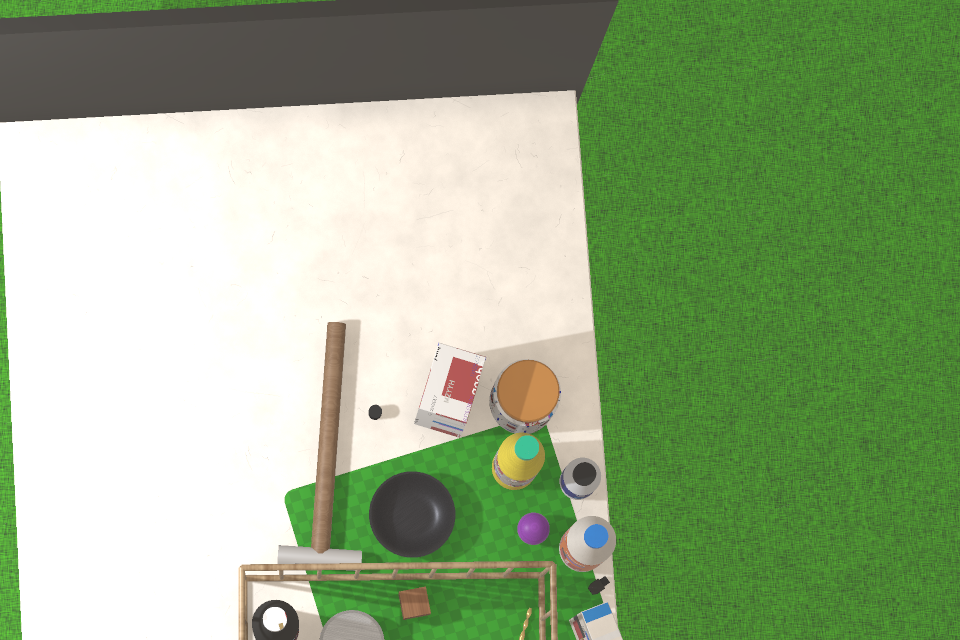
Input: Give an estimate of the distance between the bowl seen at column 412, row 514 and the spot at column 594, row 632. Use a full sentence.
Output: The estimated distance from the spot at column 594, row 632 to the bowl seen at column 412, row 514 is 0.33 m.
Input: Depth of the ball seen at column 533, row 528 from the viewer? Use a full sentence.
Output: The estimated depth of the ball seen at column 533, row 528 from the camera is 3.91 m.
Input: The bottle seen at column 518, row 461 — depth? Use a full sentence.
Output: Seen from the camera, the bottle seen at column 518, row 461 lies at a depth of 3.78 m.
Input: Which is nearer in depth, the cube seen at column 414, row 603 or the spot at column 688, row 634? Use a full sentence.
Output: Of the cube seen at column 414, row 603 and the spot at column 688, row 634, the camera is closer to the cube seen at column 414, row 603.
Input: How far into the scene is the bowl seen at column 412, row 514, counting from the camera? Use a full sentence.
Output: The estimated depth of the bowl seen at column 412, row 514 from the camera is 3.94 m.
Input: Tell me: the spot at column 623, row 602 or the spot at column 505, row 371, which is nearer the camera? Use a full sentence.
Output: The nearer to the camera, of the spot at column 623, row 602 and the spot at column 505, row 371, is the spot at column 505, row 371.
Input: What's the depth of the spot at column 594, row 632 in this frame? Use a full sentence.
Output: The spot at column 594, row 632 lies at roughly 3.76 m from the camera.
